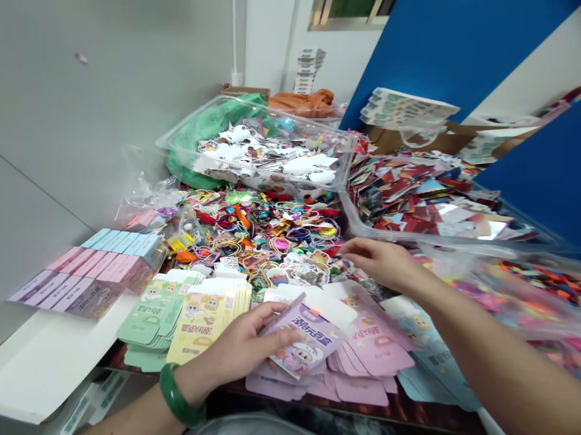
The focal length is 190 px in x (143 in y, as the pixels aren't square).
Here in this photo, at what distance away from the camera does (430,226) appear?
1.530ft

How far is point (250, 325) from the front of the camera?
0.212 m

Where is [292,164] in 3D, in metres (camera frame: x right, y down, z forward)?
(-0.001, -0.177, 0.508)

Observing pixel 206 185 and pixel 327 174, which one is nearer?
pixel 327 174

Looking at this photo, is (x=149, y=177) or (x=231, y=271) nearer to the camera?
(x=231, y=271)

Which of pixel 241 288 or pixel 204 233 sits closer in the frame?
pixel 241 288

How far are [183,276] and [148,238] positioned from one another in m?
0.124

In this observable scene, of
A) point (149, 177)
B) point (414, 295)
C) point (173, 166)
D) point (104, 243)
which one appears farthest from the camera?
point (173, 166)

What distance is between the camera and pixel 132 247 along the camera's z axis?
29.8 centimetres

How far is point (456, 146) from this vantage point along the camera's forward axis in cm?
107.5

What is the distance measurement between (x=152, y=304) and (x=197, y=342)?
108 mm

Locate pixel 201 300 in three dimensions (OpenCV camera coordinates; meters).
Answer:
(-0.141, 0.180, 0.276)

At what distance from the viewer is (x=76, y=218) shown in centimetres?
26.7

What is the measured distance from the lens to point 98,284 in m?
0.243

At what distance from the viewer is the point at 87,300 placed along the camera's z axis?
0.733ft

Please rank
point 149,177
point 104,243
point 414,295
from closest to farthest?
point 414,295 → point 104,243 → point 149,177

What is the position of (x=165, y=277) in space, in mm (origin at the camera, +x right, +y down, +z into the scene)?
(-231, 150, 303)

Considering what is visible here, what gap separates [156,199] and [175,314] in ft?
1.187

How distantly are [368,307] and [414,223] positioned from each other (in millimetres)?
245

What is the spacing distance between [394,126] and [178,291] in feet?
3.839

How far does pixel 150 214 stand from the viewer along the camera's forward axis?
39.7 cm

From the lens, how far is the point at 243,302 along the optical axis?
296 mm

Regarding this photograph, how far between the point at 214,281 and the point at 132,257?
0.161 metres
